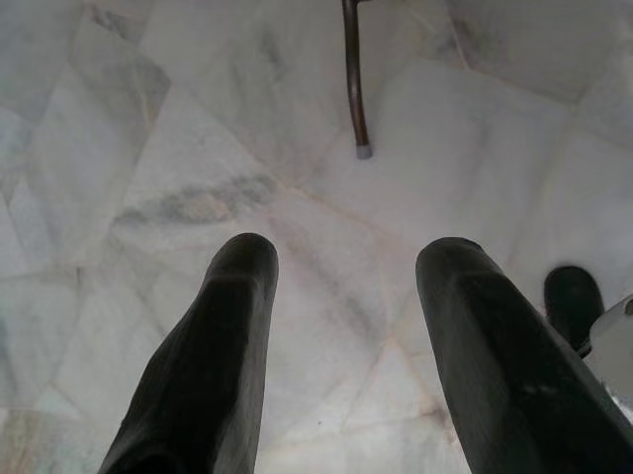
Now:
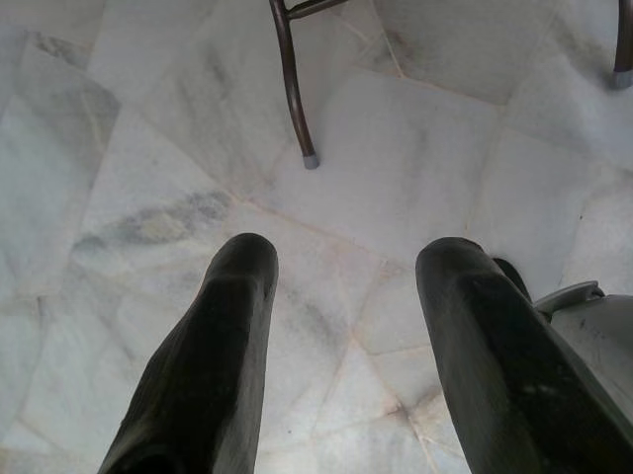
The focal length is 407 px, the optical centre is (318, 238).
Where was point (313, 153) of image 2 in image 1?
[367, 142]
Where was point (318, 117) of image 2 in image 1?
[374, 105]
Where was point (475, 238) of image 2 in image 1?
[531, 242]
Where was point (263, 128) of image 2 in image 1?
[315, 114]
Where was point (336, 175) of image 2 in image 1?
[388, 166]
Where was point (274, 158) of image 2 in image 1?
[325, 145]
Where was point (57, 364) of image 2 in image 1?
[92, 335]
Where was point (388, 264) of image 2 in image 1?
hidden
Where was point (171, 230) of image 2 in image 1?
[213, 211]
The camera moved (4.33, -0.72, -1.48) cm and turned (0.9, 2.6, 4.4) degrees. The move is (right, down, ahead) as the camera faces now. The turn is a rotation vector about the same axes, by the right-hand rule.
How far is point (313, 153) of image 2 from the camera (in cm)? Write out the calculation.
Match in image 1: (367, 142)
Lens distortion: small
With the camera's turn undone = (367, 142) rotated by (-0.9, -2.6, -4.4) degrees = (341, 146)
Parallax in x = 341 - 313 = 28 px
Pixels from centre = 341 - 318 = 23 px
Depth = (focal length * move right - pixels from centre * move ahead) / parallax = (407 * 4.33 - 23 * (-1.48)) / 28 = (1762.31 - (-34.04)) / 28 = 1796.35 / 28 = 64.2 cm
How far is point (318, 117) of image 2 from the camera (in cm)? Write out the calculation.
Match in image 1: (374, 105)
Lens distortion: small
With the camera's turn undone = (374, 105) rotated by (-0.9, -2.6, -4.4) degrees = (345, 109)
Parallax in x = 345 - 318 = 27 px
Pixels from centre = 345 - 318 = 27 px
Depth = (focal length * move right - pixels from centre * move ahead) / parallax = (407 * 4.33 - 27 * (-1.48)) / 27 = (1762.31 - (-39.96)) / 27 = 1802.27 / 27 = 66.8 cm
